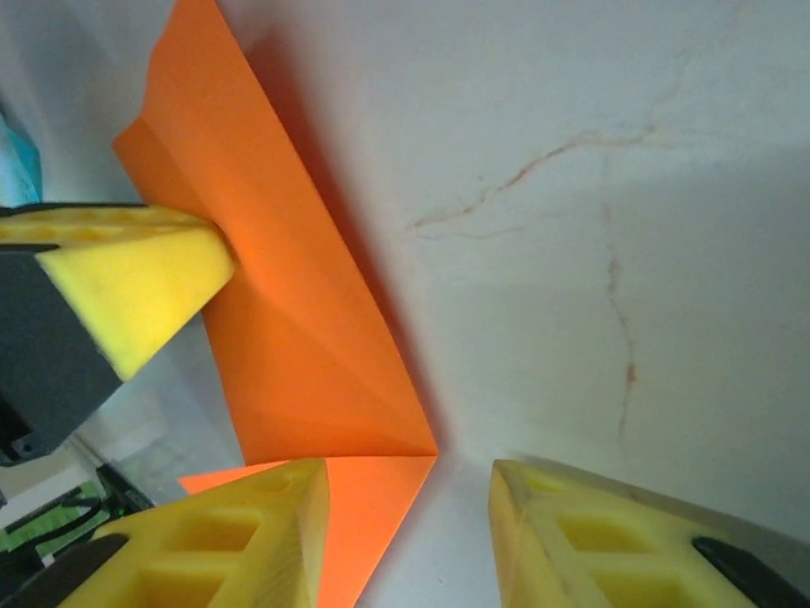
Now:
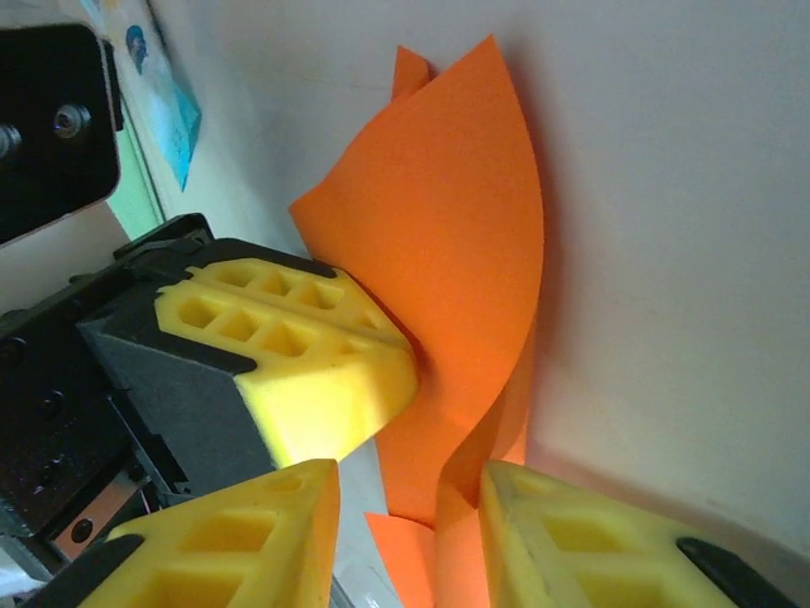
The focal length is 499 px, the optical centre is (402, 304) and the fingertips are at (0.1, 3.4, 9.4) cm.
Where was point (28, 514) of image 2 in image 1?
out of view
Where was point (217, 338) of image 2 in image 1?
[21, 239]
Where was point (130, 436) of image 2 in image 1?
out of view
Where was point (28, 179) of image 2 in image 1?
out of view
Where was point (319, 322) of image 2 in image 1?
[126, 224]
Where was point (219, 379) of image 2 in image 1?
[19, 261]
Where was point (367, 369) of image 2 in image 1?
[173, 241]
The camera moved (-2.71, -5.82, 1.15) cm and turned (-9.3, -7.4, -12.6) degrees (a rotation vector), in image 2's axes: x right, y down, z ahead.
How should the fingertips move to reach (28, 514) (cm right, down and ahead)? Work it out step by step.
Same point in image 1: out of view, so can't triangulate
Depth ~ 11.3 cm
Right of the camera = (x - centre x) * depth / focal length = (28 - 402) * 11.3 / 499 = -8.5 cm
Down from the camera = (y - centre y) * depth / focal length = (514 - 304) * 11.3 / 499 = 4.8 cm
From the fingertips = (right, down, depth) - fingertips = (-8.5, 4.8, 11.3) - (0.1, 3.4, 9.4) = (-8.6, 1.4, 1.9) cm
Would closing now pinch that exact spot? no
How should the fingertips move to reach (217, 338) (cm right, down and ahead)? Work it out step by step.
Same point in image 1: (21, 239)
Lens distortion: small
Without the rotation = (21, 239) rotated by (9.3, 7.4, 12.6) degrees = (130, 91)
Parallax in y = 91 - 338 = -247 px
Pixels from centre = 91 - 304 = -213 px
Depth = (focal length * move down - pixels from centre * move ahead) / parallax = (499 * (-5.82) - (-213) * 1.15) / (-247) = (-2904.18 - (-244.95)) / (-247) = -2659.23 / (-247) = 10.8 cm
Right of the camera = (x - centre x) * depth / focal length = (217 - 402) * 10.8 / 499 = -4.0 cm
Down from the camera = (y - centre y) * depth / focal length = (338 - 304) * 10.8 / 499 = 0.7 cm
From the fingertips = (right, down, depth) - fingertips = (-4.0, 0.7, 10.8) - (0.1, 3.4, 9.4) = (-4.1, -2.7, 1.4) cm
Would closing now pinch that exact spot? no
